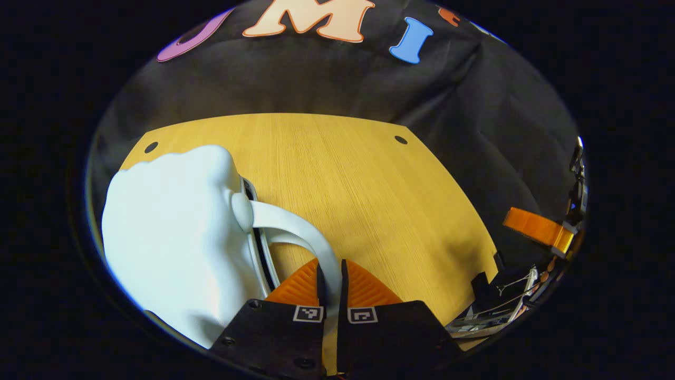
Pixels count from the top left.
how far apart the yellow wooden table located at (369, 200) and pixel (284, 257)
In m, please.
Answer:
0.205 m.
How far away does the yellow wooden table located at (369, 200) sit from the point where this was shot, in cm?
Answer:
33.9 cm.
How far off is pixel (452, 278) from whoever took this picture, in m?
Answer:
0.257 m.
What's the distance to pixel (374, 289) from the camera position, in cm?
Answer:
9.5 cm.
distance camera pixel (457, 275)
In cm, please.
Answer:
26.3 cm.
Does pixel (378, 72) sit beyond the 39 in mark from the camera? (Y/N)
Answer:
N.
